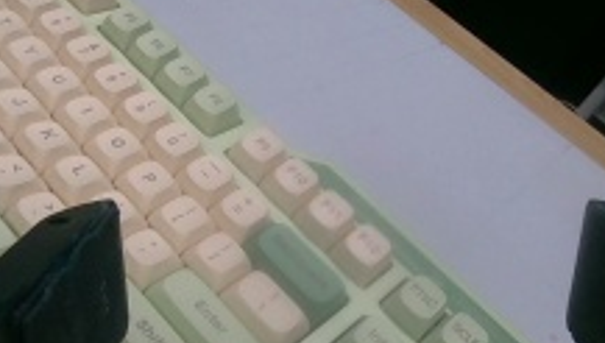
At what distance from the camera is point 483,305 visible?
22.9cm

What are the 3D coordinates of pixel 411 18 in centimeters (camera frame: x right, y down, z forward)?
(8.4, -11.7, 47.6)

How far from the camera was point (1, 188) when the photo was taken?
188 mm

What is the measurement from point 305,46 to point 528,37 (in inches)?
59.58

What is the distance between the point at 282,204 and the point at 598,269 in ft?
0.47

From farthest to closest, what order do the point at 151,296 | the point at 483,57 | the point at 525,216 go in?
the point at 483,57
the point at 525,216
the point at 151,296

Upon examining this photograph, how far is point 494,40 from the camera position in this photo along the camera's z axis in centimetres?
181.5

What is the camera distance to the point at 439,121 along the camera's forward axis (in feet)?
1.25

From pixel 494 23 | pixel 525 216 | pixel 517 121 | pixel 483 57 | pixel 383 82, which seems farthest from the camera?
pixel 494 23

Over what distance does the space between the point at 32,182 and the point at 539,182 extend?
0.29 metres

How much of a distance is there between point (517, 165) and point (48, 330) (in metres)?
0.35

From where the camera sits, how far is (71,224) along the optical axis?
0.289 feet

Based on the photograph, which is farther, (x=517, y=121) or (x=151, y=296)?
(x=517, y=121)

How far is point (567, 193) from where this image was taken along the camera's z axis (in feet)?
1.23

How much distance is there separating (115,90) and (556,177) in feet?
0.91

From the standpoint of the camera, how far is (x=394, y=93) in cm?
38.4

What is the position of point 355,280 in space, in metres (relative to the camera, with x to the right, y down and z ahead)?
(0.019, 0.039, 0.214)

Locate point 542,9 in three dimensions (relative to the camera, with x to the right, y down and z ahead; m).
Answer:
(0.657, -0.440, 1.693)

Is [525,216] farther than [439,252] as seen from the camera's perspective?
Yes

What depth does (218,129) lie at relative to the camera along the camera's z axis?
0.800ft

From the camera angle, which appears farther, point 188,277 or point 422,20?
point 422,20

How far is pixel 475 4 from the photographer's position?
1.85 m

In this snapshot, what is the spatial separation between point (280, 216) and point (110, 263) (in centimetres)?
13.2
